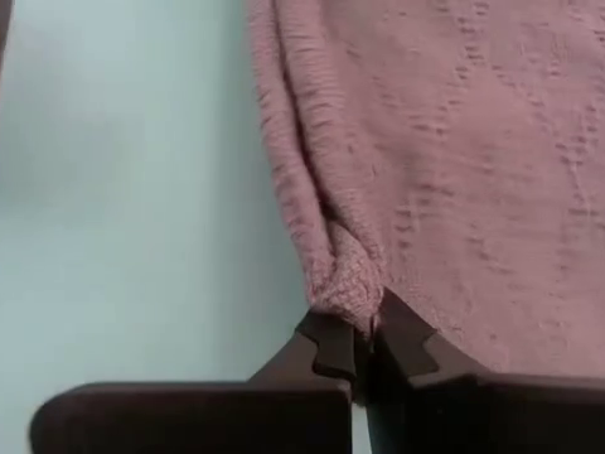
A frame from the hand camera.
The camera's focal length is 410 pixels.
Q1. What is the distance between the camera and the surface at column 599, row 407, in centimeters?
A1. 3.4 cm

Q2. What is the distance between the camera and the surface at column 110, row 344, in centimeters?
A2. 14.7 cm

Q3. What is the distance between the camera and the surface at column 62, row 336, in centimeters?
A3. 14.6 cm

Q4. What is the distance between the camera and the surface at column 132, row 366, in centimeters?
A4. 14.5 cm

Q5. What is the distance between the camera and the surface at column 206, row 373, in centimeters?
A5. 14.6 cm

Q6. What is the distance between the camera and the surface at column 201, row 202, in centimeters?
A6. 16.9 cm

